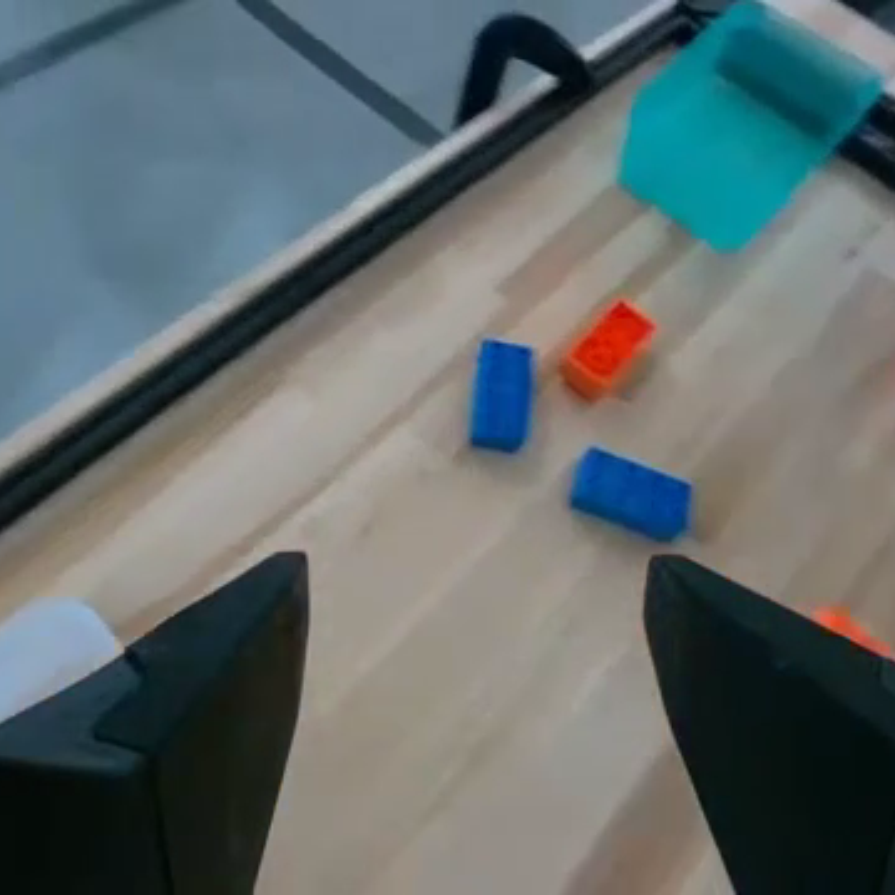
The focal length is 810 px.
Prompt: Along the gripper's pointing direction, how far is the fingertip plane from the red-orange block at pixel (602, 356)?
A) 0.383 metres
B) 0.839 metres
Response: A)

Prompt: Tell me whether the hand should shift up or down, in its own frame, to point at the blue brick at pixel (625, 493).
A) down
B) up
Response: A)

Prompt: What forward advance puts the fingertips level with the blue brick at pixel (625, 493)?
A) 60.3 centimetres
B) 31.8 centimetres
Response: B)

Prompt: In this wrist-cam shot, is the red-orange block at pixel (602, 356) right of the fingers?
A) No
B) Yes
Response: B)

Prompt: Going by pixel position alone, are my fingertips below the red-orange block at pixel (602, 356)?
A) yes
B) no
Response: A)

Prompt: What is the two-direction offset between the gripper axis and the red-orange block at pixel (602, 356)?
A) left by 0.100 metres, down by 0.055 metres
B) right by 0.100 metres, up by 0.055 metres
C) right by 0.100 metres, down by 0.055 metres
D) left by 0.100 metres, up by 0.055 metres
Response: C)

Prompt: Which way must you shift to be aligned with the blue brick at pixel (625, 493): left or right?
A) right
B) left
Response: A)

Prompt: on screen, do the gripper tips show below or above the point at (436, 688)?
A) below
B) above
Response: B)

